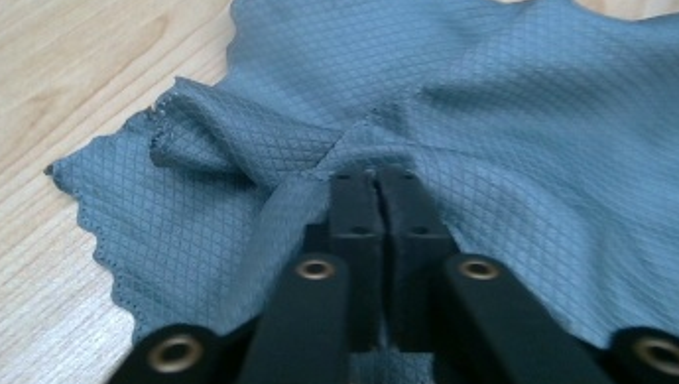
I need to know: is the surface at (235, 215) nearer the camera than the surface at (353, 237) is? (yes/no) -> no
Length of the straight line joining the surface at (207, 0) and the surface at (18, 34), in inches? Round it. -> 3 inches
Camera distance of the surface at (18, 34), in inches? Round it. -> 6 inches
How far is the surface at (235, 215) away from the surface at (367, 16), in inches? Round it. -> 3 inches
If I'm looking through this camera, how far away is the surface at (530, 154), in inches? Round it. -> 5 inches
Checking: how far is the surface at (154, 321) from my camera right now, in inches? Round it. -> 4 inches
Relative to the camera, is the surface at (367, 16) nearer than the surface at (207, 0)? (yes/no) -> yes
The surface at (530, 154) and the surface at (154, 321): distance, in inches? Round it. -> 4 inches
